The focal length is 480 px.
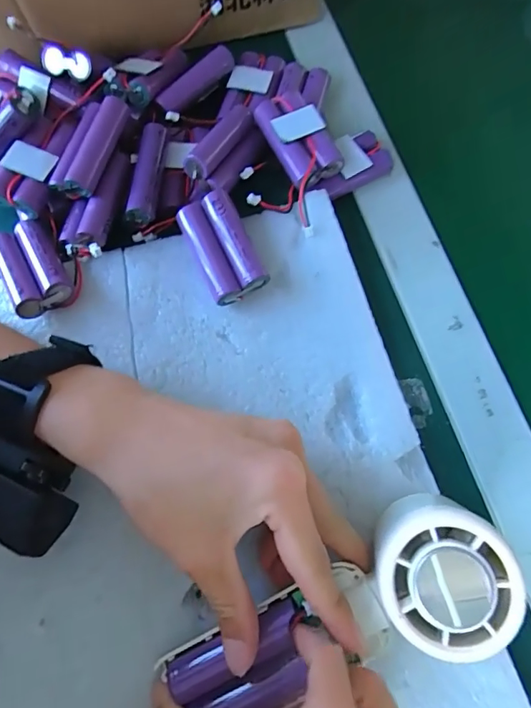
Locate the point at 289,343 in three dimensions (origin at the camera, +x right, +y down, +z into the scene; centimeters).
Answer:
(1.4, -0.7, 28.9)

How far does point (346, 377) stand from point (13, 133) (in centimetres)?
25.9

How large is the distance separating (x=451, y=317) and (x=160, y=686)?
9.96 inches

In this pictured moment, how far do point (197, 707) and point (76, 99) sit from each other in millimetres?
354

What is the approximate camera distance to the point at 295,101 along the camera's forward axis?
0.308 meters

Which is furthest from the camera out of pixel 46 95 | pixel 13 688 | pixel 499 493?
pixel 46 95

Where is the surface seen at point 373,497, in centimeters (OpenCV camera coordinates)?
(5.8, 7.6, 26.5)

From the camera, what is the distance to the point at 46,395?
215 millimetres

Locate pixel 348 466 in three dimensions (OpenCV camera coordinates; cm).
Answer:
(4.5, 6.1, 27.0)

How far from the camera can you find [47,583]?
0.827 ft

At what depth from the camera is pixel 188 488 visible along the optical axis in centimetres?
20.1

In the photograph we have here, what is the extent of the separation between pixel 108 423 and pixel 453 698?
0.670 ft

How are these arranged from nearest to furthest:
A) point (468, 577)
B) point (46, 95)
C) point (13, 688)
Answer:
1. point (468, 577)
2. point (13, 688)
3. point (46, 95)

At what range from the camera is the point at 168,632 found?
0.818 feet

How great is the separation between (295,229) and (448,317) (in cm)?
11.2

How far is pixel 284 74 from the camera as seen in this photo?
1.132 feet

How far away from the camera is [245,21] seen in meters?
0.354

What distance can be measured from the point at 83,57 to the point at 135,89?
37 mm

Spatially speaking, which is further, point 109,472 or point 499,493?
point 499,493

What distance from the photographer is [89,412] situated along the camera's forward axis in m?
0.216

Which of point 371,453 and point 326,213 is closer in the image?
point 371,453

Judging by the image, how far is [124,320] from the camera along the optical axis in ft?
0.979

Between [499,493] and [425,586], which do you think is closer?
[425,586]
